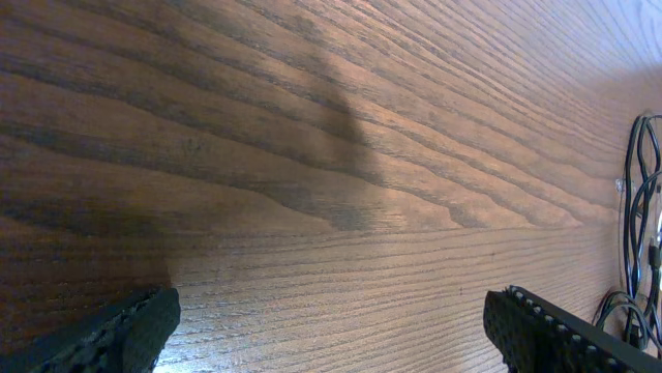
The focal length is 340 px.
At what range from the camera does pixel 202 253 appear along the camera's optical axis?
0.349ft

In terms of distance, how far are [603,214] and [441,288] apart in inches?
10.95

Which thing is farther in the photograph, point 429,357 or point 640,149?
point 640,149

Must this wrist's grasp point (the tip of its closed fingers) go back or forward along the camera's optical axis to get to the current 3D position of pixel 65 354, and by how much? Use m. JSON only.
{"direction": "back", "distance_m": 0.036}

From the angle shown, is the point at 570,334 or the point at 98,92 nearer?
the point at 570,334

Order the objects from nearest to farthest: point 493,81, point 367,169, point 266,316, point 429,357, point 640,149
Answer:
point 266,316 → point 367,169 → point 429,357 → point 493,81 → point 640,149

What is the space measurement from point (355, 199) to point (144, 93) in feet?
0.282

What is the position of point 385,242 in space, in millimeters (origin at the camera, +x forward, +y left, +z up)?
(155, -24, -26)

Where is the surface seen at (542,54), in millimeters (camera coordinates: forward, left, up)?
(257, -161, 102)

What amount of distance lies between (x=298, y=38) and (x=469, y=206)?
0.440ft

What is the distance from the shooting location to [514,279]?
0.754 feet

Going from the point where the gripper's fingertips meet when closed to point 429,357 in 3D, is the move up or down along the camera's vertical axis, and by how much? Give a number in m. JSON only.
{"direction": "down", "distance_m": 0.056}

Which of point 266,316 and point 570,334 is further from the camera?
point 266,316

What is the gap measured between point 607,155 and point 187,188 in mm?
422

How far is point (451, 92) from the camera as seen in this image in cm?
18.6

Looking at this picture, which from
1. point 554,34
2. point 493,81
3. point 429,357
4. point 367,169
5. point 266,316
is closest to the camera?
point 266,316

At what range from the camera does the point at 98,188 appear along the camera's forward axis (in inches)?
3.54

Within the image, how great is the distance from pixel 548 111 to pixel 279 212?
0.246 meters

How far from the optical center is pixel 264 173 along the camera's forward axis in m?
0.119

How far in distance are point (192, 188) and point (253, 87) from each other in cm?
4.0

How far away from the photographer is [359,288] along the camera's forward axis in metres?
0.146

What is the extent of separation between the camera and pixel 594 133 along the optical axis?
1.075ft

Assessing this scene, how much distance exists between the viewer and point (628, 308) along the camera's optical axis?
0.385 meters

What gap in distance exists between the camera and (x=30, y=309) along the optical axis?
0.082 metres

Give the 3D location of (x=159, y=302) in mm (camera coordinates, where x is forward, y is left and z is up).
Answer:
(83, 43, -29)

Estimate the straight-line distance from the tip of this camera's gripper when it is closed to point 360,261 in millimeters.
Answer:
53

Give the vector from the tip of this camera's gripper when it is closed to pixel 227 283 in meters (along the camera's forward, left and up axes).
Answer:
(0.016, 0.034, 0.002)
